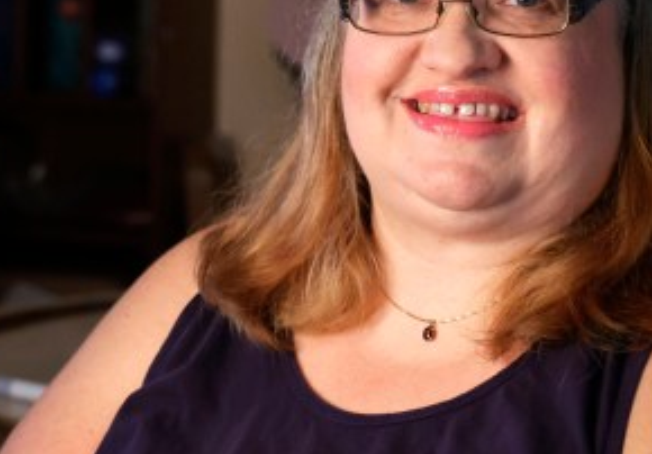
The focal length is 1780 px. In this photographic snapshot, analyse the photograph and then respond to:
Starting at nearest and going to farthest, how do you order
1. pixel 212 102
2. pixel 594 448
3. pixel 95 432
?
pixel 594 448, pixel 95 432, pixel 212 102

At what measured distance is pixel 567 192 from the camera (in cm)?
122

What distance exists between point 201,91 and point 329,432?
272cm

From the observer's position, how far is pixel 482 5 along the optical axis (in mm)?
1209

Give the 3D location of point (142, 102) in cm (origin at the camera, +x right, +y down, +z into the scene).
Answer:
(-38, -26, 368)

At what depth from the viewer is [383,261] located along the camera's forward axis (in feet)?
4.38

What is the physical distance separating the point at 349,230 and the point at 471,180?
0.18 m

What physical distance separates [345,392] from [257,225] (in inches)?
9.5

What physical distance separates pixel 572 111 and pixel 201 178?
2.21 meters

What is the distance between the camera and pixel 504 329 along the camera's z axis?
120 cm

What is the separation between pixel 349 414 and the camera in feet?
3.99

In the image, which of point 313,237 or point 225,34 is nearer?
point 313,237

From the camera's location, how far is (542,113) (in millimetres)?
1205

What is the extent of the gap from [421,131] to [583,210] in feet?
0.42

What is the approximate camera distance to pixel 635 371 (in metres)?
1.13

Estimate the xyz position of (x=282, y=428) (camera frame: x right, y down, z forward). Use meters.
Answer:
(-0.03, 0.14, 1.23)

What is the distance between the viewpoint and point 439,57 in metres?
1.21

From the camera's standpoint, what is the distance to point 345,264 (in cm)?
134

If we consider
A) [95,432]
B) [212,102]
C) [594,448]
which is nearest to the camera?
[594,448]

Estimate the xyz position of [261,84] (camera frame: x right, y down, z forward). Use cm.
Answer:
(-14, -32, 404)

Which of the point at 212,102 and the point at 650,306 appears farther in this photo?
the point at 212,102

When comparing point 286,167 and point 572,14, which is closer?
point 572,14

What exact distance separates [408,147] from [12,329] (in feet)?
3.84
